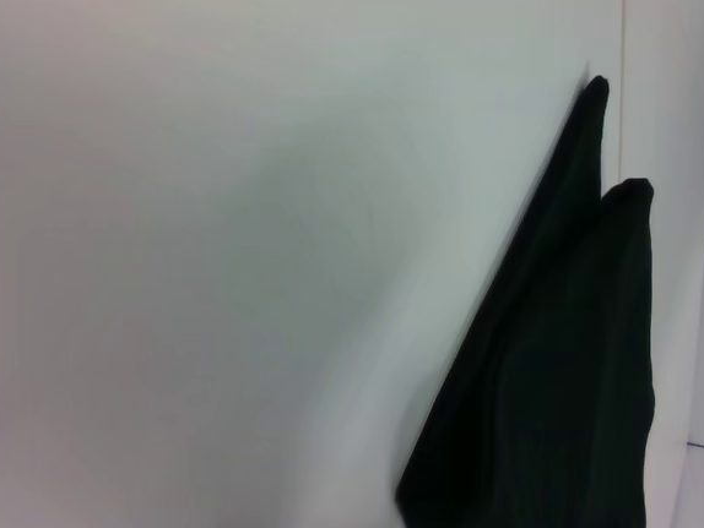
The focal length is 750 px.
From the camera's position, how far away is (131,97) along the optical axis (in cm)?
9.3

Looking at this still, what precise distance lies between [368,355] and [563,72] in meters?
0.164

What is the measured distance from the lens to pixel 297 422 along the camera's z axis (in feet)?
0.454

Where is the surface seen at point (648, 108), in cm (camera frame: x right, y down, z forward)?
(17.5, -9.2, 44.6)

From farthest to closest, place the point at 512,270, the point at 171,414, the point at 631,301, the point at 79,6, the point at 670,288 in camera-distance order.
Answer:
1. the point at 670,288
2. the point at 631,301
3. the point at 512,270
4. the point at 171,414
5. the point at 79,6

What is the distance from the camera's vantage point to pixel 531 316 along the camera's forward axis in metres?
0.241

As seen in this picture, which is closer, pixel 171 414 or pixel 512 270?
pixel 171 414

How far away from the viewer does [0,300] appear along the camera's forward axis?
3.17 inches

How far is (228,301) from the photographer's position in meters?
0.115

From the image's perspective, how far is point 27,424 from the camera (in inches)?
3.37

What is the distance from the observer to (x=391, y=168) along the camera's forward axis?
16.0 cm

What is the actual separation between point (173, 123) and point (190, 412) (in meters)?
0.042

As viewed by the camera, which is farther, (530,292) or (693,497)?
(693,497)

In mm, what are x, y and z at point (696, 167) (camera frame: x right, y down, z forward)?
(341, -96, 748)

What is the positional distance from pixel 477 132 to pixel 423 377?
0.224 feet

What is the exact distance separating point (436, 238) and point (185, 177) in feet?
0.311

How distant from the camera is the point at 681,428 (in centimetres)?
102.1
